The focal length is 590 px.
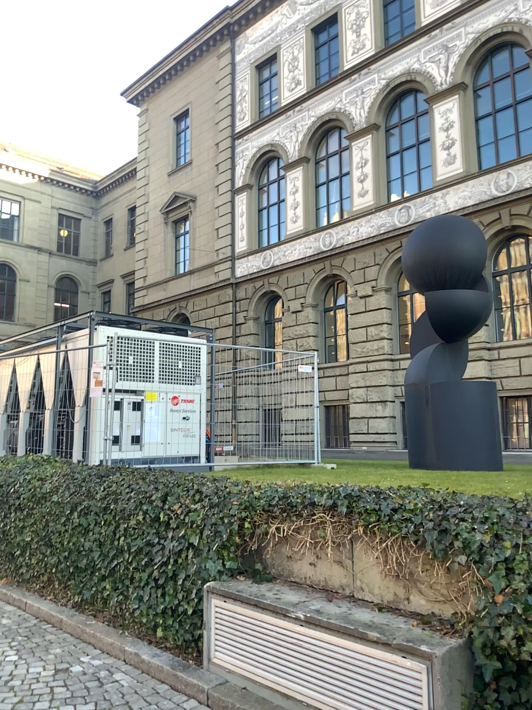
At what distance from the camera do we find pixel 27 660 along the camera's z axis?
13.2 feet

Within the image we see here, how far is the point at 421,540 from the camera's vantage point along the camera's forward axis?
3.08 m

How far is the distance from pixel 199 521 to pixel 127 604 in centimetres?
98

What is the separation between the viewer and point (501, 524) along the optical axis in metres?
2.77

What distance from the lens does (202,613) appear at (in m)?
3.87

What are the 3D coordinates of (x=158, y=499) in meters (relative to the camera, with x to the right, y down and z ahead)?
(-0.87, 1.23, 4.77)

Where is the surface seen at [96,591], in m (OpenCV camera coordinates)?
(-1.41, 2.04, 4.93)

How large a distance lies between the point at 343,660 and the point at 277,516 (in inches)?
41.6

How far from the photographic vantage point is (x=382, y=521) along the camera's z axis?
10.8 feet

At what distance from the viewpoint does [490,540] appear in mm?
2764

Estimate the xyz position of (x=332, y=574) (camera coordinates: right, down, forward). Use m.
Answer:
(0.41, 1.37, 3.56)

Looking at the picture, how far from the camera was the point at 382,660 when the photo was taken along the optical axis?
2.82 m

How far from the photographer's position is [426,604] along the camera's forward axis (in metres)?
3.05

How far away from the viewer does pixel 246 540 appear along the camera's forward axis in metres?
3.96
